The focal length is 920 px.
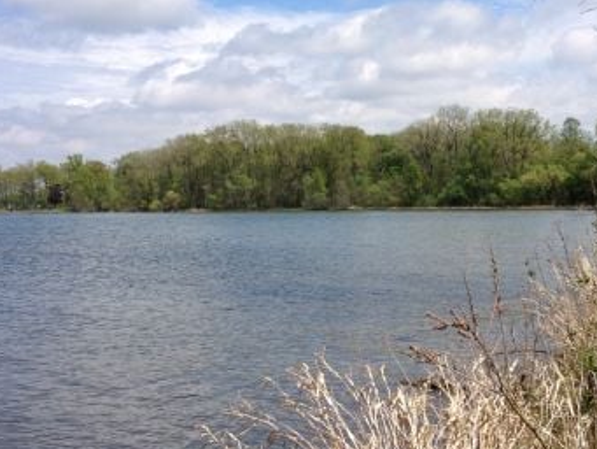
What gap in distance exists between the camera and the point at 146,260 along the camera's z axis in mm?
51050

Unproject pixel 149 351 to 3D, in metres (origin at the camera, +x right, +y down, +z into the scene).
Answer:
(-3.33, 2.86, 20.91)

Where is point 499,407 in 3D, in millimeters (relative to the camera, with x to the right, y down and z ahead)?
(1230, 1119, 5534)

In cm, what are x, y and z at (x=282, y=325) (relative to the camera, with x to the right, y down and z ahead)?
(-40, 265, 2418)

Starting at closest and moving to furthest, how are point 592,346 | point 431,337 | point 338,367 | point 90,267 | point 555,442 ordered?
point 555,442, point 592,346, point 338,367, point 431,337, point 90,267

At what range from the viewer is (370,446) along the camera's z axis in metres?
5.25

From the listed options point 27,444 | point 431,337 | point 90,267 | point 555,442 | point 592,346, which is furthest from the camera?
point 90,267

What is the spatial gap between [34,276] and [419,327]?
79.7 ft

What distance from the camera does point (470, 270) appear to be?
122ft

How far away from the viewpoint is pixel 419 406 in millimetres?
5437

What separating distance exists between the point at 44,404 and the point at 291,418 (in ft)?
16.1

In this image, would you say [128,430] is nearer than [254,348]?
Yes

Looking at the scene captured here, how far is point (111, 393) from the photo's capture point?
54.3 feet

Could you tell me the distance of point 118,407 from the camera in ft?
50.7

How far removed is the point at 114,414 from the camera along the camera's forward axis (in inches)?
589

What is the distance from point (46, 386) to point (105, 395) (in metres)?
1.56

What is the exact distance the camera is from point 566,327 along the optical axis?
10607mm

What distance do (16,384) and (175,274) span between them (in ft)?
78.9

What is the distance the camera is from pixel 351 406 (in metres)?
13.5

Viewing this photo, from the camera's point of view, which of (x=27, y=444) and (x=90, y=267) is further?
(x=90, y=267)

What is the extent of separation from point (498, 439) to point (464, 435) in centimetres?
48

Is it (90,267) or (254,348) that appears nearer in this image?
(254,348)

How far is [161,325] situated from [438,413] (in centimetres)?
1995
